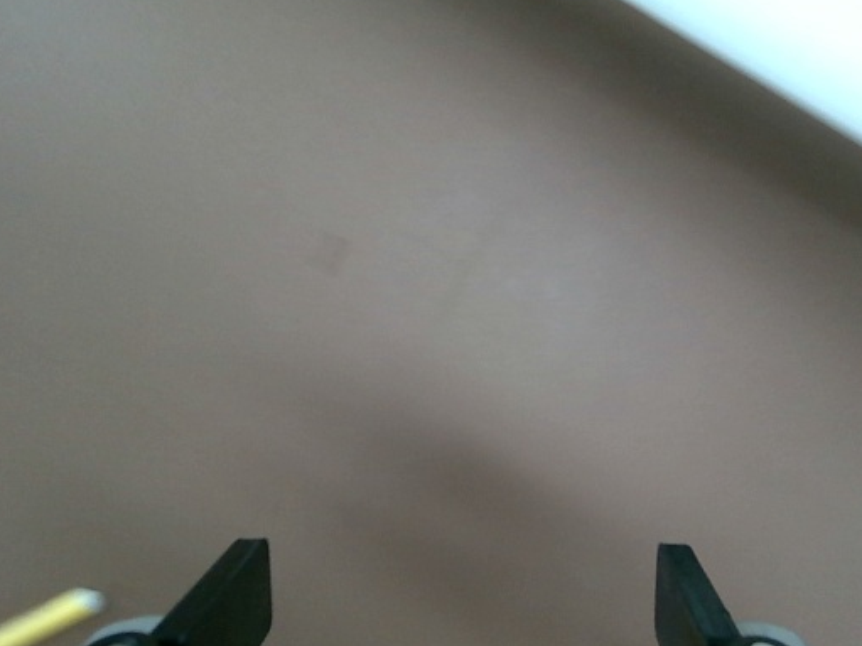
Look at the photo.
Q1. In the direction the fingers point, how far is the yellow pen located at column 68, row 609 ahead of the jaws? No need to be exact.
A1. 28 cm.

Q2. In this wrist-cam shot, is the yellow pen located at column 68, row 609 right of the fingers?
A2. No.

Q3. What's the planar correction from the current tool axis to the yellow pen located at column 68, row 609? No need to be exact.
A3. Left by 30 cm / down by 18 cm.

